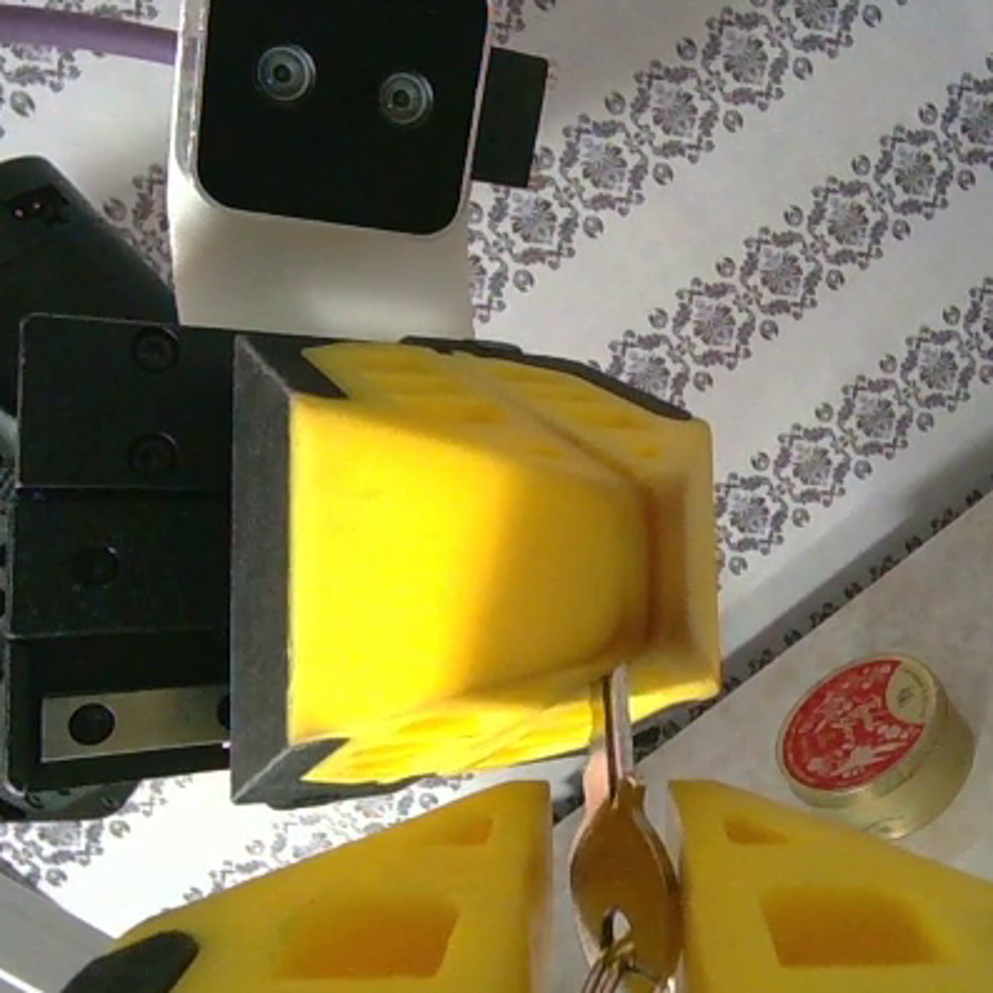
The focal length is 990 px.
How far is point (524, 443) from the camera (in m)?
0.092
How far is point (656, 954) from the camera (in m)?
0.085
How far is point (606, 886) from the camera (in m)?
0.090
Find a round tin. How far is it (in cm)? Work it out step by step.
Pixel: (871, 741)
Edge pixels: (826, 676), (925, 824)
Span in pixels = √((925 - 826)² + (824 - 676)²) = 178 px
Physical span ≈ 9.9 cm
Depth = focal length × physical span / span in pixels = 990 × 9.9 / 178 = 55.1 cm
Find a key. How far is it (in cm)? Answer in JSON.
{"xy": [619, 861], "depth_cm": 8.9}
